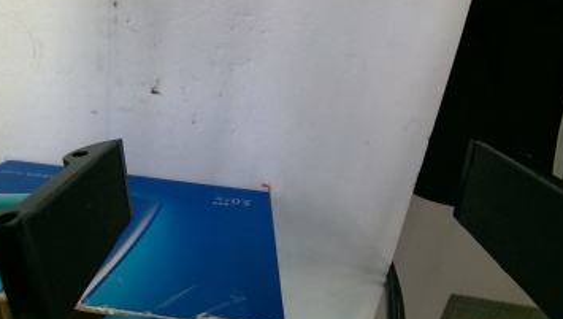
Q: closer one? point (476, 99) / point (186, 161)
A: point (186, 161)
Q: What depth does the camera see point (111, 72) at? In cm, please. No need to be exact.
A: 28 centimetres
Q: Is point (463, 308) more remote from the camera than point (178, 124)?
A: yes
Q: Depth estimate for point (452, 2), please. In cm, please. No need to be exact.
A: 29 centimetres
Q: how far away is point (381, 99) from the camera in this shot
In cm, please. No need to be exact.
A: 31 centimetres
